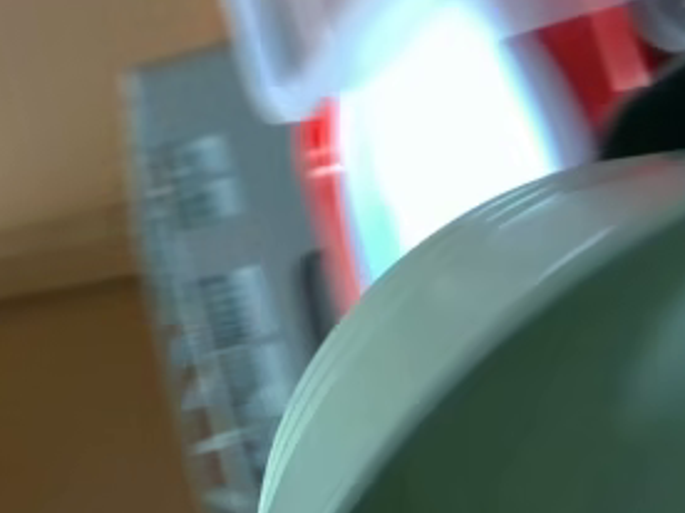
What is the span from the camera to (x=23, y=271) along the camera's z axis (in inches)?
45.75

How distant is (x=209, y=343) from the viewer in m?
0.510

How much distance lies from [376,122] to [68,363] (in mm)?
933

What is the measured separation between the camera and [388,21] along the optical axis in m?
0.170

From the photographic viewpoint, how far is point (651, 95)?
0.165 metres

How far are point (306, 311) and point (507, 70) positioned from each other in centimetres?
30.6

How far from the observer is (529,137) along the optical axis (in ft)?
0.778

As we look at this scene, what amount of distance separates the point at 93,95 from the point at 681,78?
71.5 centimetres

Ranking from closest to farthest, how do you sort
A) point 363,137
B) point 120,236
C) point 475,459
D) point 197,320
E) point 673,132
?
point 475,459 → point 673,132 → point 363,137 → point 197,320 → point 120,236

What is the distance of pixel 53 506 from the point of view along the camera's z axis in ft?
3.639

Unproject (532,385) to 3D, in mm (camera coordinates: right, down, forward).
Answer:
(29, 20, 128)

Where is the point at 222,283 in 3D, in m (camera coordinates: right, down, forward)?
(-0.079, 0.018, 0.519)

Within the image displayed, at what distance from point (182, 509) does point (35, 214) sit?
47.3cm

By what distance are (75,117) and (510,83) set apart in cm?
67.7

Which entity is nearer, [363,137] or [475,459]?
[475,459]

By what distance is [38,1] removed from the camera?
0.631m

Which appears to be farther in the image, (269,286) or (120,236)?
(120,236)

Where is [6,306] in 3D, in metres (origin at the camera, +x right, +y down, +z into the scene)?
(-0.512, 0.075, 1.175)

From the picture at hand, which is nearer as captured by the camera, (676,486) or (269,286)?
(676,486)

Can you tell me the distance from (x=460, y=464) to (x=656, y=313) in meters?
0.037

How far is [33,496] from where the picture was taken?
110.8 cm

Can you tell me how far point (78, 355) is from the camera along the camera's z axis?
3.860ft

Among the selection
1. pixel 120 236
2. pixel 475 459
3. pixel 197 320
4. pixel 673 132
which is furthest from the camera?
pixel 120 236
